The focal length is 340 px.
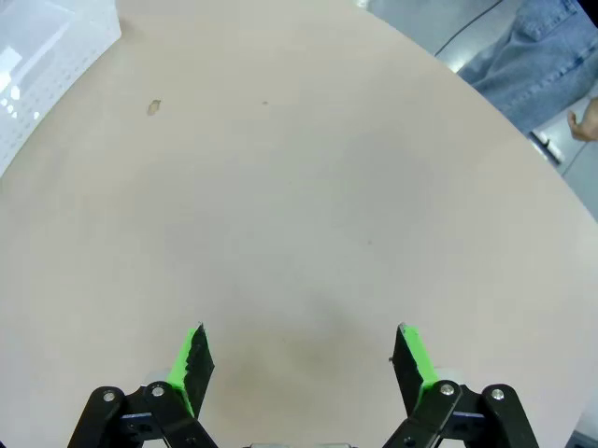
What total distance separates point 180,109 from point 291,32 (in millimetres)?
134

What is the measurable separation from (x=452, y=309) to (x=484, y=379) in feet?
0.259

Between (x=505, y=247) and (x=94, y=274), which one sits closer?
(x=94, y=274)

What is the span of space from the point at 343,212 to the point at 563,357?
0.990 ft

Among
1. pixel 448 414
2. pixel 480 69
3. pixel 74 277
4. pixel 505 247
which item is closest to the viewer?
pixel 448 414

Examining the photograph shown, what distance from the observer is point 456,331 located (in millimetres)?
265

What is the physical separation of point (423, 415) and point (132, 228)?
23.5 cm

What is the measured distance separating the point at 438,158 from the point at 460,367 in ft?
0.620

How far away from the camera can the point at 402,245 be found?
10.61 inches

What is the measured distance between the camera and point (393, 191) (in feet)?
0.907

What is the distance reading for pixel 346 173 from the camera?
27.2 cm

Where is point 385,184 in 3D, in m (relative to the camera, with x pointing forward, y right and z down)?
(0.276, 0.071, -0.044)

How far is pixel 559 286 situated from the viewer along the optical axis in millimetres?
292

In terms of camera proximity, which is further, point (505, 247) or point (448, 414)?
point (505, 247)

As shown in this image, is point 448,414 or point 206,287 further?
point 206,287

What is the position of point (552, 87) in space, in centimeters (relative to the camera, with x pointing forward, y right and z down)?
(52.6, 53.1, -31.5)

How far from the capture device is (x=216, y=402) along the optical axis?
0.227m

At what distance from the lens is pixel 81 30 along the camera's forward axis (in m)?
0.206

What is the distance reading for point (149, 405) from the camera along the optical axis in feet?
0.278

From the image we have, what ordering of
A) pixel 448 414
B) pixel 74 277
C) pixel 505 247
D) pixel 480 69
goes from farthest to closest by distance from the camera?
pixel 480 69 → pixel 505 247 → pixel 74 277 → pixel 448 414

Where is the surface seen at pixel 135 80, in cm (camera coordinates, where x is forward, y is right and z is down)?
(25.9, -14.9, -14.0)

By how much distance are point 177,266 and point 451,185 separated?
24.4 centimetres

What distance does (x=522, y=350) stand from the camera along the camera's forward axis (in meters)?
0.273
